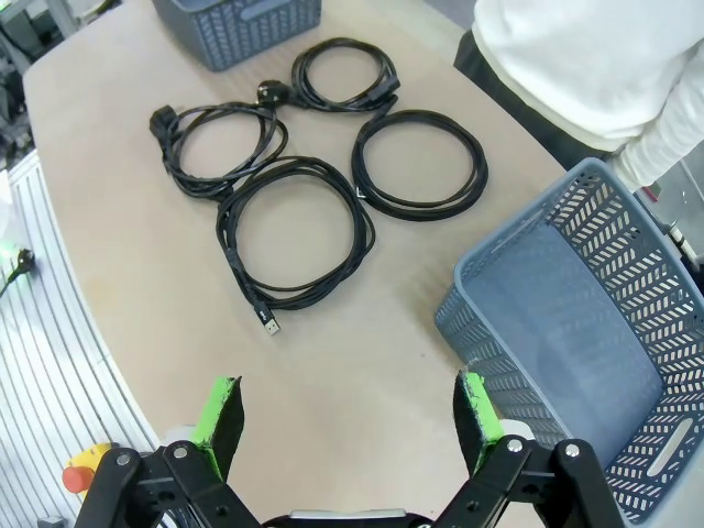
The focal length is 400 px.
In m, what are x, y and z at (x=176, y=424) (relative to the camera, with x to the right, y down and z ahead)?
(-0.183, 0.157, 0.365)

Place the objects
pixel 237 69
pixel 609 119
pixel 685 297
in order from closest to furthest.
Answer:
pixel 685 297 → pixel 609 119 → pixel 237 69

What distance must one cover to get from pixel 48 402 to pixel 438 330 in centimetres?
60.8

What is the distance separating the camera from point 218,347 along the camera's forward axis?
39.4 cm

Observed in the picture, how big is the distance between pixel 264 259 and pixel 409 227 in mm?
166

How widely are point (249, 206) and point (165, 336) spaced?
6.90 inches

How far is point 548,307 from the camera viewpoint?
0.415m

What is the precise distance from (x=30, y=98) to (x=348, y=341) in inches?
28.89

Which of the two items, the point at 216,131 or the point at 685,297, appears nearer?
the point at 685,297

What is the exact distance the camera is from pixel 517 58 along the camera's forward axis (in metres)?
0.467

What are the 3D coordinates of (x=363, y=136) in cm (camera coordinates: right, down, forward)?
(1.3, -16.7, 46.7)

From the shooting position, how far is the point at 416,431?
14.70 inches

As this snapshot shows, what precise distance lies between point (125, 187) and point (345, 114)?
30.6 cm

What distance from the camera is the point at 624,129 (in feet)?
1.455

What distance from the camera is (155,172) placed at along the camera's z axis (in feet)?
1.507

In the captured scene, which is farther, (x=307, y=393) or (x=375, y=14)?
(x=375, y=14)

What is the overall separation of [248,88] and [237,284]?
290 millimetres

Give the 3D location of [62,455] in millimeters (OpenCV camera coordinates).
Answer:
(-461, 290, 459)

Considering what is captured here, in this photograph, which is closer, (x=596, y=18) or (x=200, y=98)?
(x=596, y=18)

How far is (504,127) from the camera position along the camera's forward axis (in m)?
0.500

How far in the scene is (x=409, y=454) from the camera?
365mm

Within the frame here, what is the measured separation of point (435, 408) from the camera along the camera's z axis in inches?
15.00

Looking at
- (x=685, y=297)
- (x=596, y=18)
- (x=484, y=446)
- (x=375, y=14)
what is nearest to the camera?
(x=484, y=446)
